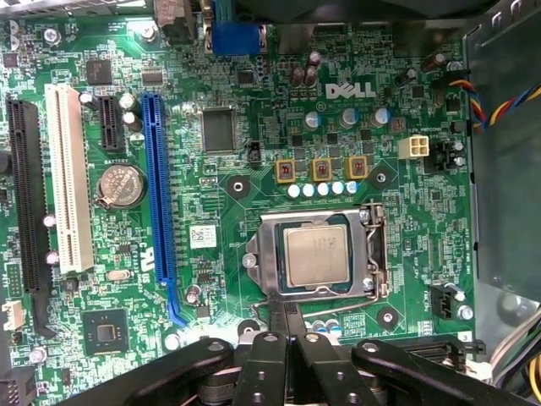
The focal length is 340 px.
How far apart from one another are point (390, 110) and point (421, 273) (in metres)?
0.090

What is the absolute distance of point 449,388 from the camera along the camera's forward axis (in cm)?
8.4

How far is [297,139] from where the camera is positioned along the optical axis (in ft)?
0.567

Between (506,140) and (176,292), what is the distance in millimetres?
181

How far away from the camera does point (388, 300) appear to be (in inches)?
7.10

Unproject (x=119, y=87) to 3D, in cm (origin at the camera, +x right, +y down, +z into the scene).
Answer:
(-7.5, -6.1, 16.6)

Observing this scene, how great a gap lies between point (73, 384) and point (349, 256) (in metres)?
0.156

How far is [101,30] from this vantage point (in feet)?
0.540

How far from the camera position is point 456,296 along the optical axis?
0.171 meters

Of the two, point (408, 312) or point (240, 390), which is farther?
point (408, 312)

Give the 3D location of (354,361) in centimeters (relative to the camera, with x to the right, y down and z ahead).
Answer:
(2.7, 4.7, 10.4)

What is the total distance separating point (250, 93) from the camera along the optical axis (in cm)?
17.1

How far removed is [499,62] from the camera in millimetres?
166

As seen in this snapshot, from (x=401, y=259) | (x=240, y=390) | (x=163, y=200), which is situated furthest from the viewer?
(x=401, y=259)

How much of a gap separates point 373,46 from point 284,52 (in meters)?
0.048

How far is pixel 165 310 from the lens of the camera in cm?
17.1

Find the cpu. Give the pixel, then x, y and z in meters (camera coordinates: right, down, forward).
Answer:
[317,257], at (0.025, 0.024, 0.171)

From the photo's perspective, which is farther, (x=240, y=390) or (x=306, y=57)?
(x=306, y=57)

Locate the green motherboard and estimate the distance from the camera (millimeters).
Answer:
(211, 211), 172 millimeters
